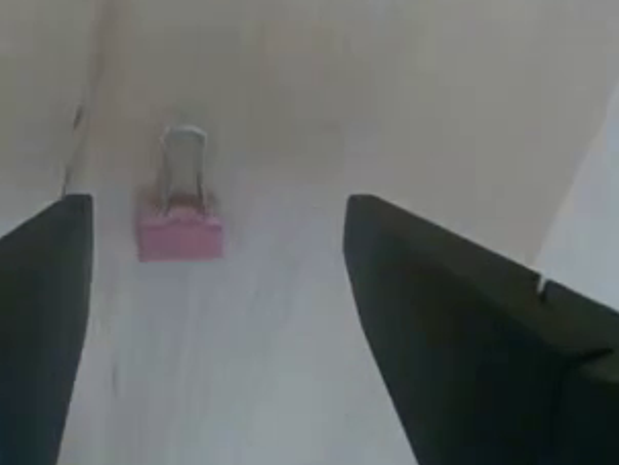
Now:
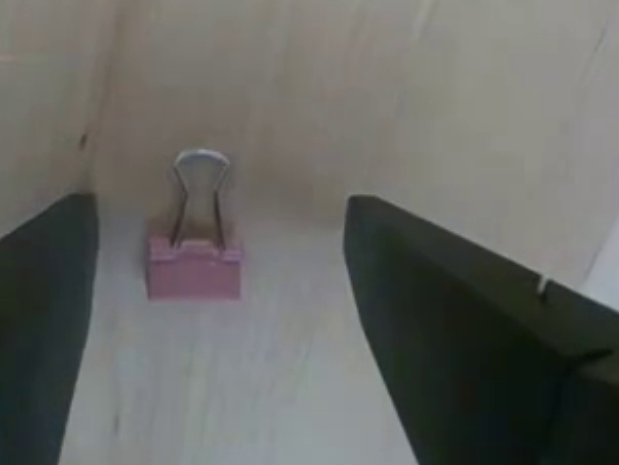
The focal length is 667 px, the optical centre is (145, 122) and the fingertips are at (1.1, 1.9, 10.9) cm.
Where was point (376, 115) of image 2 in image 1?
[342, 90]
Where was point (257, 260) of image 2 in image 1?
[238, 222]
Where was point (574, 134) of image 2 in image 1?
[527, 104]
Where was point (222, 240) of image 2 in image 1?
[205, 207]
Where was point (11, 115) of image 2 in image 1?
[12, 98]
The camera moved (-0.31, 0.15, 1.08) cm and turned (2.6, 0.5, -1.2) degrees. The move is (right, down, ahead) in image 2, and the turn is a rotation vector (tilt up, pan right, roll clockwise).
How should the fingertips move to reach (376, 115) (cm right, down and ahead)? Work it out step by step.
Same point in image 1: (342, 90)
Lens distortion: small
Corrected for the turn = (342, 90) rotated by (-2.6, -0.5, 1.2) degrees = (336, 124)
Disparity in x = 336 - 376 = -40 px
Pixels from centre = 336 - 145 = 191 px
Depth = (focal length × move right - pixels from centre × move ahead) / disparity = (667 × (-0.31) - 191 × 1.08) / (-40) = (-206.77 - 206.28) / (-40) = -413.05 / (-40) = 10.3 cm
Right of the camera = (x - centre x) × depth / focal length = (376 - 145) × 10.3 / 667 = 3.6 cm
Down from the camera = (y - centre y) × depth / focal length = (115 - 122) × 10.3 / 667 = -0.1 cm
From the fingertips = (right, down, depth) - fingertips = (3.6, -0.1, 10.3) - (1.1, 1.9, 10.9) = (2.5, -2.0, -0.6) cm
Between the fingers? no
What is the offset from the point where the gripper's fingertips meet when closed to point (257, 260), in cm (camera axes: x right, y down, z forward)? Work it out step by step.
Same point in image 1: (238, 222)
Lens distortion: small
Corrected for the turn = (238, 222) rotated by (-2.6, -0.5, 1.2) degrees = (230, 255)
Disparity in x = 230 - 257 = -27 px
Pixels from centre = 230 - 145 = 85 px
Depth = (focal length × move right - pixels from centre × move ahead) / disparity = (667 × (-0.31) - 85 × 1.08) / (-27) = (-206.77 - 91.8) / (-27) = -298.57 / (-27) = 11.1 cm
Right of the camera = (x - centre x) × depth / focal length = (257 - 145) × 11.1 / 667 = 1.9 cm
Down from the camera = (y - centre y) × depth / focal length = (260 - 122) × 11.1 / 667 = 2.3 cm
From the fingertips = (right, down, depth) - fingertips = (1.9, 2.3, 11.1) - (1.1, 1.9, 10.9) = (0.8, 0.4, 0.2) cm
Between the fingers? yes
